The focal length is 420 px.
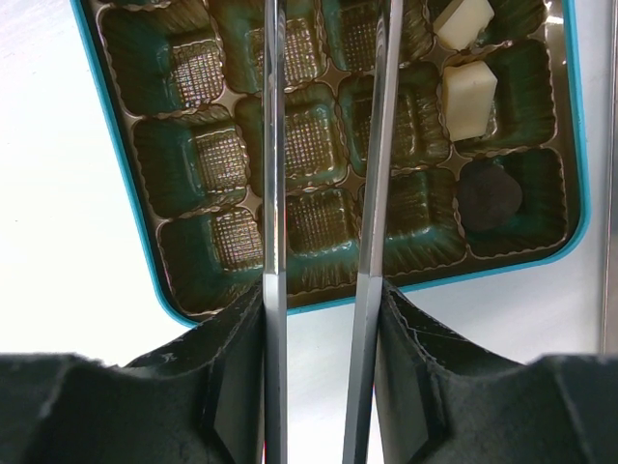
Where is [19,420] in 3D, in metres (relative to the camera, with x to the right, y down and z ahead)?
(-0.022, 0.014, 0.032)

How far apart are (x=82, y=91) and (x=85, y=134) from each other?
0.022 m

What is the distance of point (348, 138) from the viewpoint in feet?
0.695

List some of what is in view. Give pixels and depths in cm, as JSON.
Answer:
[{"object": "long metal tweezers", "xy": [275, 145], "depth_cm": 11.1}]

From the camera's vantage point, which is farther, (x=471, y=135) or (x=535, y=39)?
(x=471, y=135)

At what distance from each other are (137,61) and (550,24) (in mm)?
168

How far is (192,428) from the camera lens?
56 millimetres

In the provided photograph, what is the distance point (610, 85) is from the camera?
0.203m

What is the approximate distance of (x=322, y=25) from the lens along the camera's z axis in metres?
0.197

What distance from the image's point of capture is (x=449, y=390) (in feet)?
0.162

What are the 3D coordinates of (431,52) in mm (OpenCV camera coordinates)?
(51, -75, 173)

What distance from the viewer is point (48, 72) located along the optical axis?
0.218 meters

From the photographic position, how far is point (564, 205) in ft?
0.550

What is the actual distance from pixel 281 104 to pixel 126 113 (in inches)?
3.49

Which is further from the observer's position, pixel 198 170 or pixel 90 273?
pixel 90 273

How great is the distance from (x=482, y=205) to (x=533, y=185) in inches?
0.93

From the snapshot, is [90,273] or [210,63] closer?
[210,63]

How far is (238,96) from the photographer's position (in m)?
0.169
